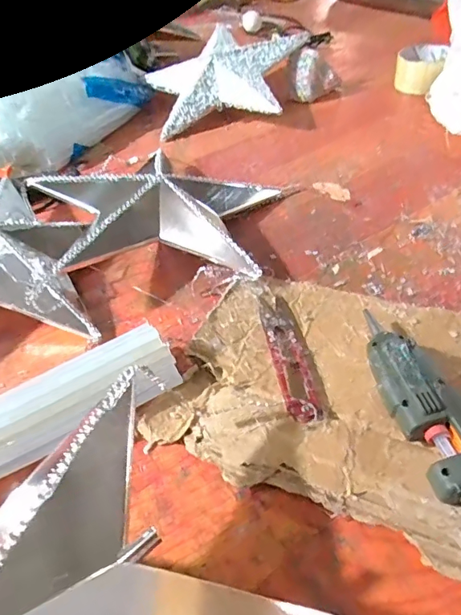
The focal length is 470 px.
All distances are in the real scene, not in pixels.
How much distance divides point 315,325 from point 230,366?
2.99 inches

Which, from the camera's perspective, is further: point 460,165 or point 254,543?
point 460,165

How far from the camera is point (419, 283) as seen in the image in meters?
0.398

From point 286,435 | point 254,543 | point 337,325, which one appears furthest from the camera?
point 337,325

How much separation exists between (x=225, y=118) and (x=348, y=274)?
14.19 inches

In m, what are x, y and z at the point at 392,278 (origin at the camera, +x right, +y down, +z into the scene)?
(0.139, -0.024, 0.406)

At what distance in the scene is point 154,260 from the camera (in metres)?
0.453

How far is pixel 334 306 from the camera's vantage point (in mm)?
381

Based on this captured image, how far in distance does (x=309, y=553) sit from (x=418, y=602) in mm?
55

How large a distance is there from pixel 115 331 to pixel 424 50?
24.47 inches

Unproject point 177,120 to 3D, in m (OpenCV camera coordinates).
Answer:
(-0.073, -0.254, 0.645)

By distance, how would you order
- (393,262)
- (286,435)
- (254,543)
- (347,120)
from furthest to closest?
(347,120), (393,262), (286,435), (254,543)

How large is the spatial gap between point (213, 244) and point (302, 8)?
1087 millimetres

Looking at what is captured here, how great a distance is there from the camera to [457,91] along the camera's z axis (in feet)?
1.776

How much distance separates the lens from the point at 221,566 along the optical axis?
254mm

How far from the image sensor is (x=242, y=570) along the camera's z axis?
251mm

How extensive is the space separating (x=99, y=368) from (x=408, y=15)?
980 mm

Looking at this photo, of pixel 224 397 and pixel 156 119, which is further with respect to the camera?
pixel 156 119

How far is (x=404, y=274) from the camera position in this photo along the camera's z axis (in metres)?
0.407

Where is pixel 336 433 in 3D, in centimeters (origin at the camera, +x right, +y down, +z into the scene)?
(6.7, 7.9, 29.7)

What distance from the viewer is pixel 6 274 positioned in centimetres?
39.6

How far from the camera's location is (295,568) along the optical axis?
9.78 inches

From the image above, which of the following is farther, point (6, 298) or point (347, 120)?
point (347, 120)
